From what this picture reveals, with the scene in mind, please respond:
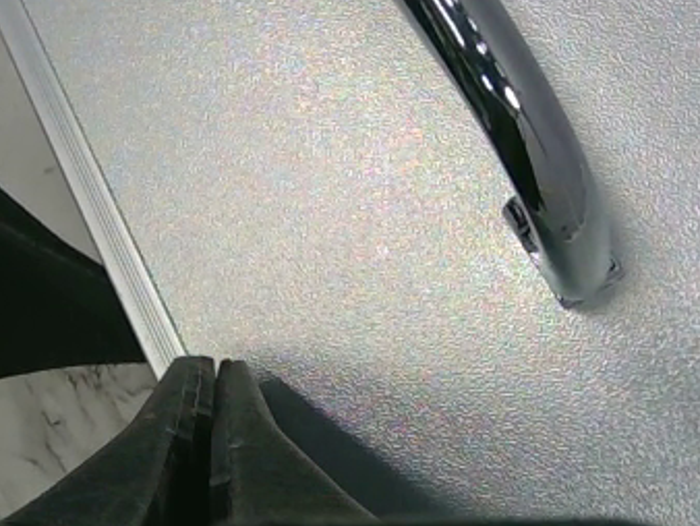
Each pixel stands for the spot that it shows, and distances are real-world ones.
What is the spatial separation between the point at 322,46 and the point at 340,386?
0.209ft

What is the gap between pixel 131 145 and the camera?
0.545 ft

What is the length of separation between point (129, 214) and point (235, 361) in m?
0.045

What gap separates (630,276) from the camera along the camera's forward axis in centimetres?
13.3

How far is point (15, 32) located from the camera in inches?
7.03

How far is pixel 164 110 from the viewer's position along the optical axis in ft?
0.540

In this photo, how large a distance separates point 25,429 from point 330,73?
276 millimetres

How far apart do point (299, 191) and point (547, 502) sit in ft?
0.225

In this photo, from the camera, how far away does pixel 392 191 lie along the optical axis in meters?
0.147

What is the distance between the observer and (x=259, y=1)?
16.0 cm

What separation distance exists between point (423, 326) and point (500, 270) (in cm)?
1.6

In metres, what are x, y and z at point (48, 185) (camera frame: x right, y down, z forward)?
(-0.142, -0.037, 0.370)

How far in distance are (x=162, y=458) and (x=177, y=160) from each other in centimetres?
8.4

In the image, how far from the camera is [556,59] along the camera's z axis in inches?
5.57

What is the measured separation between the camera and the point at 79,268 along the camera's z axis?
0.654 feet

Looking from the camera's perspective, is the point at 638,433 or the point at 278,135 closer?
the point at 638,433

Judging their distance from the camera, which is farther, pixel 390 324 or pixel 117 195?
pixel 117 195

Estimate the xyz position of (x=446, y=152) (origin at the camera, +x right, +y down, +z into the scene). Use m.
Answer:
(0.016, -0.019, 0.145)

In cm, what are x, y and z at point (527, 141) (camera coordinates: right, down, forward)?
(2.0, -1.4, 9.9)

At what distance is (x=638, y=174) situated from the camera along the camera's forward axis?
0.441ft
